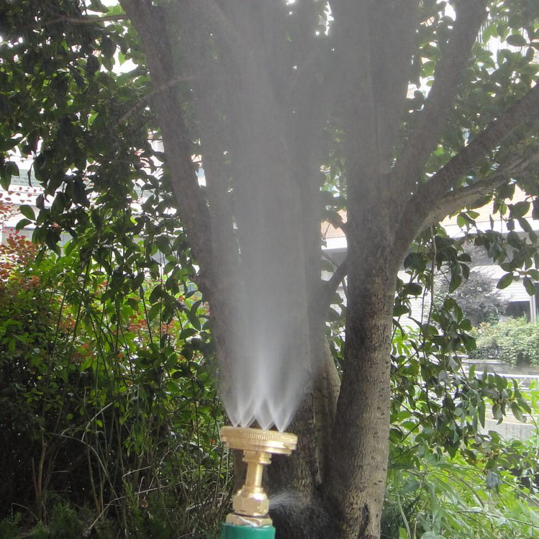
- Do you know how wide the brass nozzle at pixel (255, 463) is?
1. 1.9 in
2. 2.8 in
- 1
- Which of these two is the bigger thing: the brass nozzle at pixel (255, 463), the brass hex nut at pixel (251, 503)?
1. the brass nozzle
2. the brass hex nut
- 1
